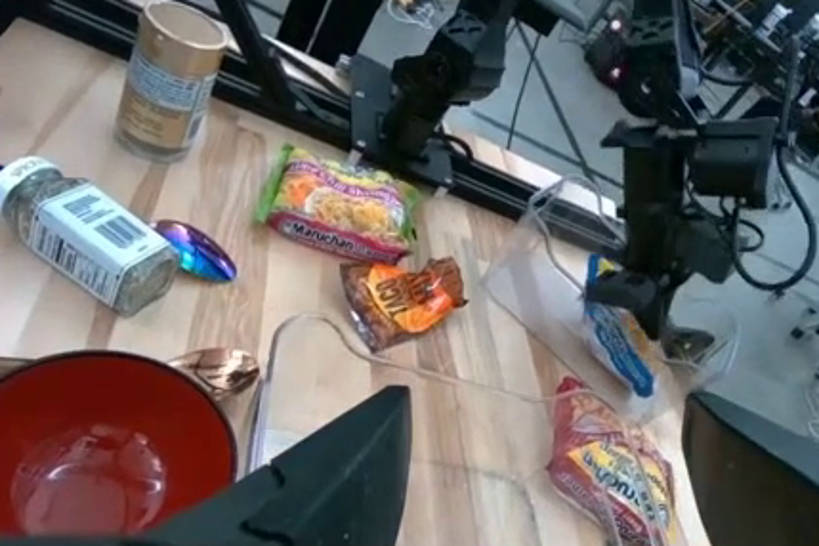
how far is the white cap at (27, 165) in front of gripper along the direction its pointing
Roughly 290 millimeters.

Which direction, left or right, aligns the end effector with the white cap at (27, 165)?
Easy: left.

